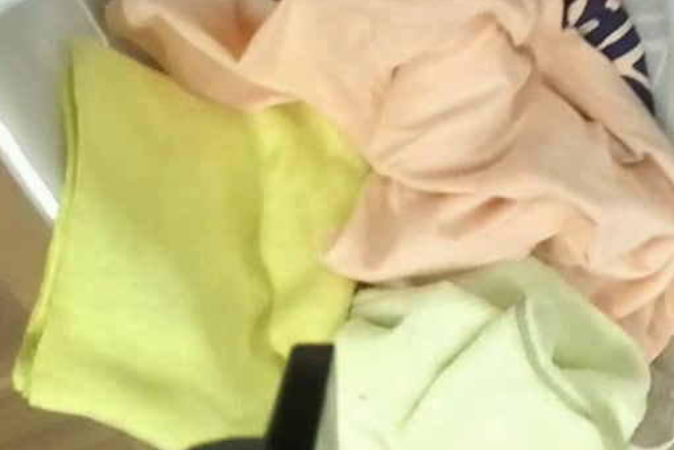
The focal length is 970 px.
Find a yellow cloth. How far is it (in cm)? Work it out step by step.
Pixel: (160, 252)
Edges: (52, 235), (353, 288)
Apparent size = sqrt((353 - 52)^2 + (288 - 235)^2) = 306 px
True size: about 13.2 cm
Depth = focal length * true size / apparent size = 970 * 13.2 / 306 = 41.8 cm
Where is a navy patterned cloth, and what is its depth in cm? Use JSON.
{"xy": [615, 37], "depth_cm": 42.0}
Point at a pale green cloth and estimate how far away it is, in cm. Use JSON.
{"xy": [479, 412], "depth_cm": 42.5}
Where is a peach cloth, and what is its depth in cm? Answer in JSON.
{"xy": [479, 120], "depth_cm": 40.5}
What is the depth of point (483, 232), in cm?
40.2
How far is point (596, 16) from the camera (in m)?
0.423
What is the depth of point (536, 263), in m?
0.438
